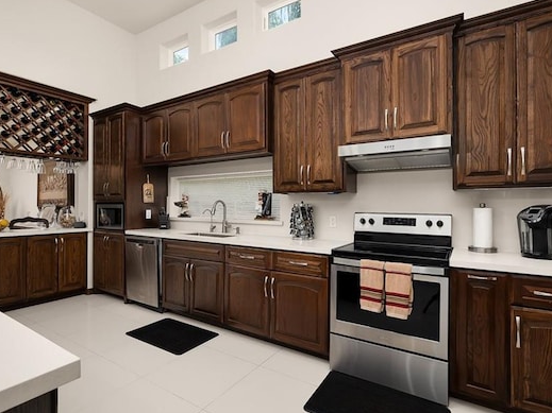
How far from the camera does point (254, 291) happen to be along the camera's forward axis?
2949 mm

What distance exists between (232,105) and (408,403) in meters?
2.99

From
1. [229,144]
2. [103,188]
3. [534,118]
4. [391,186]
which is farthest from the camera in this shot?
[103,188]

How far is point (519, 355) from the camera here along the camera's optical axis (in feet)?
6.32

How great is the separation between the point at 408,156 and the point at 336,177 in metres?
0.59

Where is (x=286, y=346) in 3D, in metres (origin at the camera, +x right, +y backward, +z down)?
(0.09, -2.85, 1.23)

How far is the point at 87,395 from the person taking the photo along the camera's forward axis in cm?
211

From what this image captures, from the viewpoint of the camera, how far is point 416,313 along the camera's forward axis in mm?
2184

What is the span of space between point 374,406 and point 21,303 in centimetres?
397

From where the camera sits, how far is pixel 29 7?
3933 mm

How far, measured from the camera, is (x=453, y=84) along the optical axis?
2.38 meters

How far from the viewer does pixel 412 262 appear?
7.12ft

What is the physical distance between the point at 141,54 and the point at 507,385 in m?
5.75

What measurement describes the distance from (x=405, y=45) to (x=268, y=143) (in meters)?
1.42

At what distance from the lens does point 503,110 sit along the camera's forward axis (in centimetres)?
226

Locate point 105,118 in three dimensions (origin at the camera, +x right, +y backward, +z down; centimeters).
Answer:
(-230, -433, -119)

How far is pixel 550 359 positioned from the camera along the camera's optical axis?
1.85 m

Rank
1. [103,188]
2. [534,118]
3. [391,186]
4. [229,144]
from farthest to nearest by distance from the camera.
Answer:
[103,188], [229,144], [391,186], [534,118]

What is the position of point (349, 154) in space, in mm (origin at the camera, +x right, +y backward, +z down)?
(599, -2683, -427)

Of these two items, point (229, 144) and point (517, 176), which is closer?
point (517, 176)

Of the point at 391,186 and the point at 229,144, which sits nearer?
the point at 391,186

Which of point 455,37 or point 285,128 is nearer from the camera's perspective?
point 455,37

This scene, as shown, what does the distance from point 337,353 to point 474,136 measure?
187 centimetres
